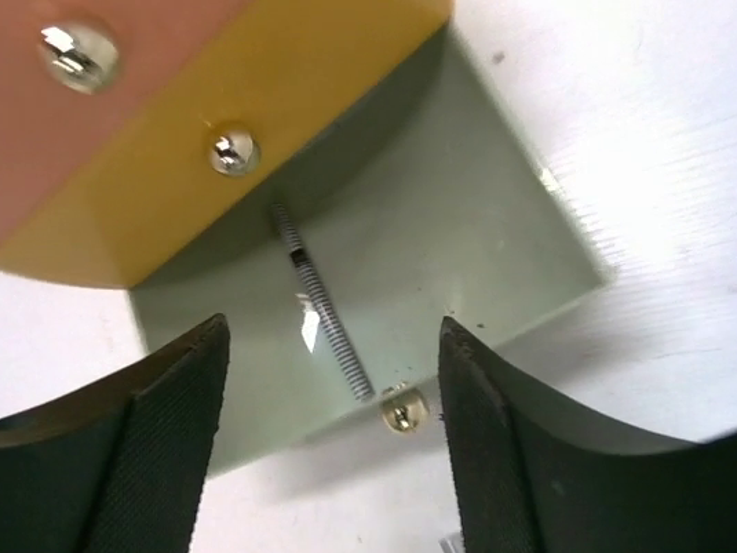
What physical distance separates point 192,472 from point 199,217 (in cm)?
16.6

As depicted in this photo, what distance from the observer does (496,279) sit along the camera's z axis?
27.2cm

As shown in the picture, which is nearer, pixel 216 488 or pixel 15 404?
pixel 216 488

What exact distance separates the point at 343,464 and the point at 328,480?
1.5 centimetres

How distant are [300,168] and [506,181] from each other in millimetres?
132

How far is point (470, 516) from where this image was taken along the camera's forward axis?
0.110 meters

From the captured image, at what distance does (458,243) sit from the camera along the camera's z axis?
0.293 meters

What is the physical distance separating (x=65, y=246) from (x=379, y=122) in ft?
0.576

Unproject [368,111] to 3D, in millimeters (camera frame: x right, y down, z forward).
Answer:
(0, -94, 307)

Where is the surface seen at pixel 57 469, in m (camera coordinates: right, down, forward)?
(-0.038, 0.023, 0.064)

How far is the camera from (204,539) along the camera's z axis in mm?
356

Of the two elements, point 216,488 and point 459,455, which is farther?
point 216,488

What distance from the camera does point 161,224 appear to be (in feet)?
0.823

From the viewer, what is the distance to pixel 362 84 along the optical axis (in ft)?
0.797

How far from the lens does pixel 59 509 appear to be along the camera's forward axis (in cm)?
6.5

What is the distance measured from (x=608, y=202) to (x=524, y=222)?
0.076m

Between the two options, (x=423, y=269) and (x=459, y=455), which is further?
(x=423, y=269)

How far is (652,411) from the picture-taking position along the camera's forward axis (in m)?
0.269

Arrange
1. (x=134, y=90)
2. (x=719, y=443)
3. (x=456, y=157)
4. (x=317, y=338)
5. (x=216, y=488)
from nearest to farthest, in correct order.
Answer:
(x=719, y=443)
(x=134, y=90)
(x=456, y=157)
(x=317, y=338)
(x=216, y=488)

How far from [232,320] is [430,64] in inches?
7.06

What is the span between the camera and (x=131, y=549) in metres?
0.086

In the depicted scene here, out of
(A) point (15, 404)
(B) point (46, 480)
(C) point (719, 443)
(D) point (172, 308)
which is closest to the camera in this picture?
(C) point (719, 443)

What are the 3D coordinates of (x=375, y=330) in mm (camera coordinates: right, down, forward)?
(4, 32, 319)
